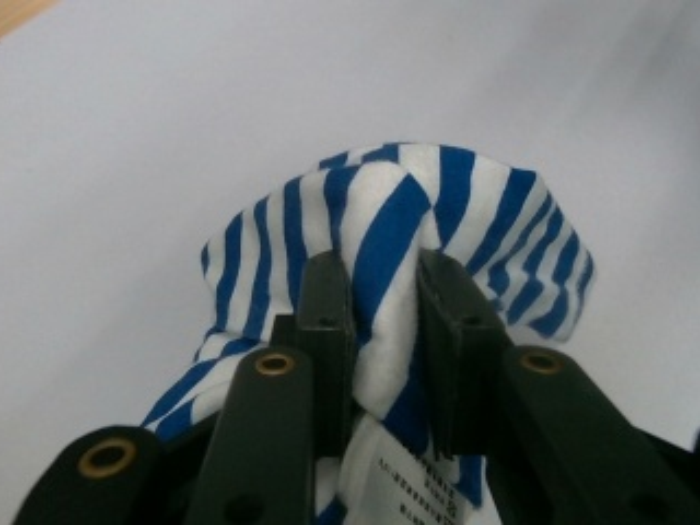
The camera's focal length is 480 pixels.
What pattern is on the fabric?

The fabric has blue and white stripes.

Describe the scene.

A black two-jawed gripper is pinching a piece of blue and white striped fabric. A white tag with printed text is visible near the bottom of the fabric. The background is a plain, pale surface with a bit of tan in the top left corner.

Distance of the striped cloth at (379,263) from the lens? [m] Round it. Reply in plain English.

About 0.09 m from the camera.

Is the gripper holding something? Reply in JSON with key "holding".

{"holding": true}

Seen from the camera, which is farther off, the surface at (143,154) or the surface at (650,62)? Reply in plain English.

My answer is the surface at (650,62).

